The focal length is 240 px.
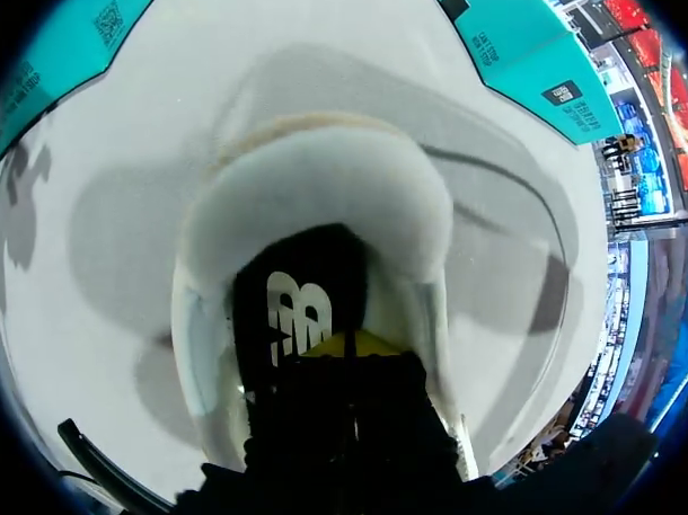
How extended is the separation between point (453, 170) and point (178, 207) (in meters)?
0.199

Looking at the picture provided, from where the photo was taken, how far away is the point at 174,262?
0.116 m

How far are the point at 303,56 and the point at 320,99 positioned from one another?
0.047m

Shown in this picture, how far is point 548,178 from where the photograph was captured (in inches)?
8.82

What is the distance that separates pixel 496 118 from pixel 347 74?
17.3 cm

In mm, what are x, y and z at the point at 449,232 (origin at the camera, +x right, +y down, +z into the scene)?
(78, -18, 164)

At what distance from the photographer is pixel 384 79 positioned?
151 mm

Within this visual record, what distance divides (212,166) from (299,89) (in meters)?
0.079

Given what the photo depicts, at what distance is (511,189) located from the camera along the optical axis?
0.193 meters

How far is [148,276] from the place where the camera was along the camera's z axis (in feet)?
0.362

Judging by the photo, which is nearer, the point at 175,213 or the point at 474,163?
the point at 175,213

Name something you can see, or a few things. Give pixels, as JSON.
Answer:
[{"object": "dark insole", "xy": [300, 301]}]

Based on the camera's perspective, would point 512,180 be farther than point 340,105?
Yes

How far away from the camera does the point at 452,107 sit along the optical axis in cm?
17.1

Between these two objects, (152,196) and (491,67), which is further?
(491,67)

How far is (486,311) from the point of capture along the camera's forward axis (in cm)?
18.3

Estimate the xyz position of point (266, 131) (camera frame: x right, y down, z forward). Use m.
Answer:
(-0.048, -0.077, 0.126)

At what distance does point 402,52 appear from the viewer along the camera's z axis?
156 millimetres
